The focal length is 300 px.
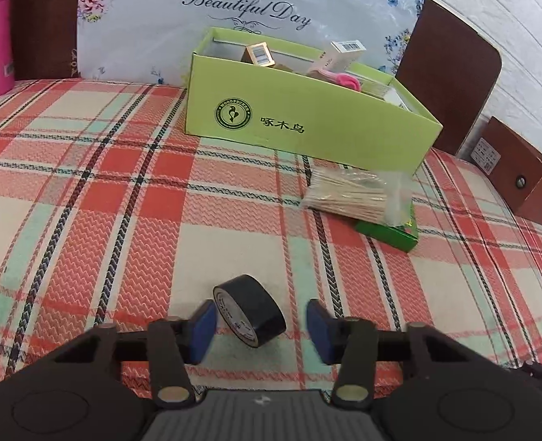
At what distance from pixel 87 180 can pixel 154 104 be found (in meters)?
0.151

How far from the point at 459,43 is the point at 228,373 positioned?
1.804ft

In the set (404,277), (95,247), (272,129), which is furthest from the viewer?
(272,129)

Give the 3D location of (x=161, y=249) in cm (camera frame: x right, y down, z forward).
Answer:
(-7.5, 2.0, 19.9)

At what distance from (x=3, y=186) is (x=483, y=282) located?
0.492 m

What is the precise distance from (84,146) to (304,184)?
8.65 inches

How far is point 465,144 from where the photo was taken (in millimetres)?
519

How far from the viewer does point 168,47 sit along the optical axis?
14.19 inches

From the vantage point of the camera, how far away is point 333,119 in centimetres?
29.4

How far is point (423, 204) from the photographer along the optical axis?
13.38 inches

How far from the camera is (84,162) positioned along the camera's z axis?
9.17 inches

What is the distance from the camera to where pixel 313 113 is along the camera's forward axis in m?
0.288

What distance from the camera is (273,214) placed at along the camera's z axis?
0.821 ft

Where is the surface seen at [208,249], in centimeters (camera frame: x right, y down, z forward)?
(-4.4, 2.0, 21.0)

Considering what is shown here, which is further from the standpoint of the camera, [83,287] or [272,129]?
[272,129]

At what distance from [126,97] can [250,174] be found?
0.204 metres

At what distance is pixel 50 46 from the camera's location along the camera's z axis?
0.313 metres

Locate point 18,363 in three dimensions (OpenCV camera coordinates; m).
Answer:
(-0.142, 0.079, 0.111)

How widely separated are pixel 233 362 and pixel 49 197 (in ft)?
0.627

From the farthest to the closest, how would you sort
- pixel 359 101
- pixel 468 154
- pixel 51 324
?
pixel 468 154
pixel 359 101
pixel 51 324

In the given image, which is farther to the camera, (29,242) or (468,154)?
(468,154)

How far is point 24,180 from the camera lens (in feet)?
0.652

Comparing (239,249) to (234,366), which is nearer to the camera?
(234,366)
